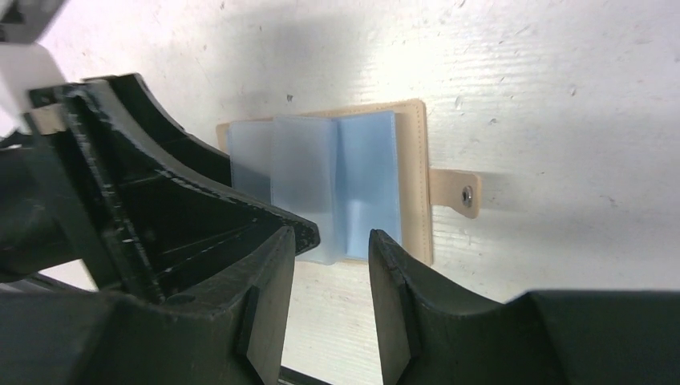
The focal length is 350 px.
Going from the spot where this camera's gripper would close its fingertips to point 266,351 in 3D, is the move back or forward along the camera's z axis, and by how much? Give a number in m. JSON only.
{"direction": "back", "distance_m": 0.061}

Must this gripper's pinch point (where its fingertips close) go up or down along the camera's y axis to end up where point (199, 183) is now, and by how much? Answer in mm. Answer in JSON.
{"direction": "up", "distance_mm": 22}

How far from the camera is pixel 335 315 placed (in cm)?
26.4

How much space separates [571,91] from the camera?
0.562 feet

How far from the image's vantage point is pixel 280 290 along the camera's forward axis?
108 mm

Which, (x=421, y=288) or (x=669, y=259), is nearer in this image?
(x=421, y=288)

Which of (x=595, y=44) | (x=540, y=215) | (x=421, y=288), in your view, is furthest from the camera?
(x=540, y=215)

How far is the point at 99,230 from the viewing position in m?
0.139

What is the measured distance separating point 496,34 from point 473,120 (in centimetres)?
4.6

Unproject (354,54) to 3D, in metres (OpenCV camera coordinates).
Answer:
(0.010, -0.086, 0.218)

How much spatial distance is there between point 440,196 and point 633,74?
0.352ft

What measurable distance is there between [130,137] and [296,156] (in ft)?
0.375

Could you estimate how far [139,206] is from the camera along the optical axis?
0.140 m

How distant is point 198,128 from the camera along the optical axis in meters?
0.289

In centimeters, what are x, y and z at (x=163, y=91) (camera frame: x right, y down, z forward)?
(-15.0, -8.7, 29.9)

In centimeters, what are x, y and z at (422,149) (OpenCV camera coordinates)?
(5.1, -2.5, 20.9)

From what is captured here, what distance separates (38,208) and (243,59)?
16.4 centimetres

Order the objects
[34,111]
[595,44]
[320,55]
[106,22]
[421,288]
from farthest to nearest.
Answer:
[106,22] > [320,55] > [595,44] > [34,111] > [421,288]

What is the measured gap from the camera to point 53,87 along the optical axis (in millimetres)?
139

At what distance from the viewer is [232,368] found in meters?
0.062

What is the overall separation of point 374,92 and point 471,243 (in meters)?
0.109

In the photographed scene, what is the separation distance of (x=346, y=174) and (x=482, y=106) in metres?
0.089

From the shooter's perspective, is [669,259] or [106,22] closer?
[669,259]

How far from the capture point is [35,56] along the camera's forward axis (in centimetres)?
14.5

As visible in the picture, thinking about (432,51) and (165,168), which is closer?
(165,168)

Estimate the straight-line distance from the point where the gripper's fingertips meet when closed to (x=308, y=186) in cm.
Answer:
8.5

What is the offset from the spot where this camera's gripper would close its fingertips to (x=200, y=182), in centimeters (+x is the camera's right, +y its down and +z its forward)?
(-5.5, -2.2, -0.1)
